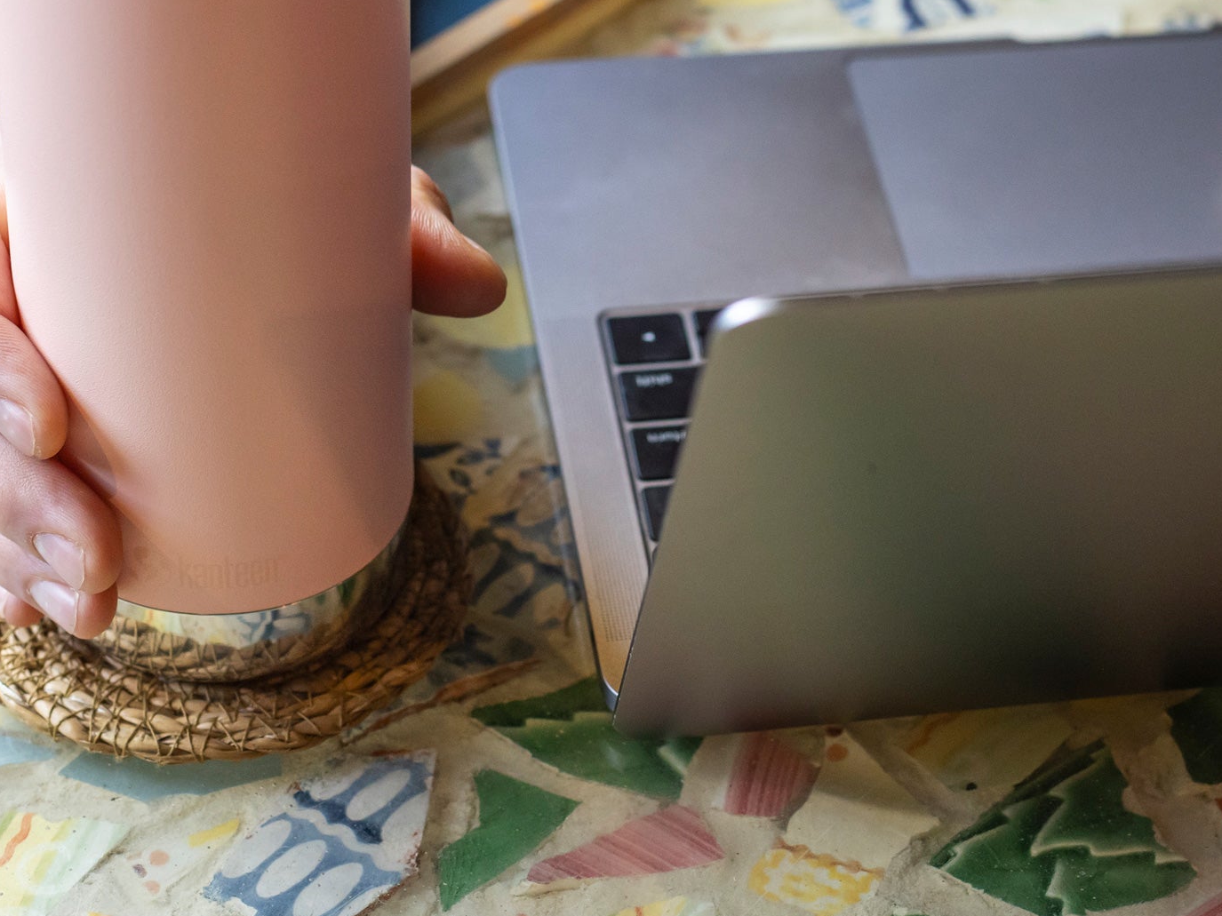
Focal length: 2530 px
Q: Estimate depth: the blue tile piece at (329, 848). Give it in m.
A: It's roughly 0.483 m from the lens.
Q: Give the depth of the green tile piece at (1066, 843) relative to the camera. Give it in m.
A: About 0.487 m.
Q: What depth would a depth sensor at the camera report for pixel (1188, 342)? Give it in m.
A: 0.411 m.
